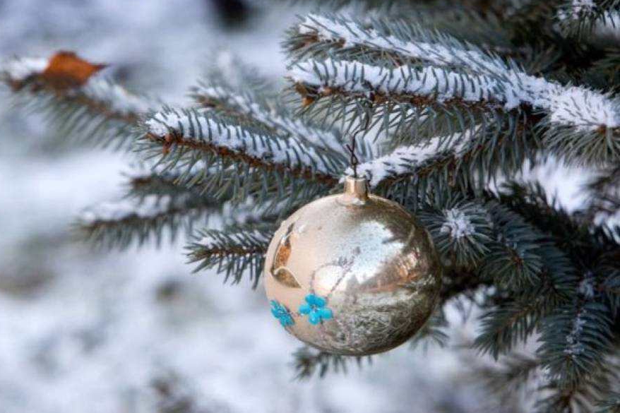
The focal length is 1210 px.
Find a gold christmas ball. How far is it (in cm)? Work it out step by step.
Pixel: (352, 273)
Endpoints: (265, 266), (440, 280)
Apparent size = sqrt((440 - 265)**2 + (280 - 266)**2) = 176 px
Actual size ~ 6.4 cm
Depth = focal length * actual size / apparent size = 1210 * 6.4 / 176 = 44.0 cm
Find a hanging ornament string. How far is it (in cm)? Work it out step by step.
Pixel: (354, 140)
Endpoints: (353, 176), (367, 109)
Apparent size = sqrt((367 - 353)**2 + (176 - 109)**2) = 68 px
Actual size ~ 2.6 cm
Depth = focal length * actual size / apparent size = 1210 * 2.6 / 68 = 46.3 cm
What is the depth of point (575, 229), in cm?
53.0
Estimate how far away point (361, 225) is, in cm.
43.9
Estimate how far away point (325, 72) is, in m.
0.40
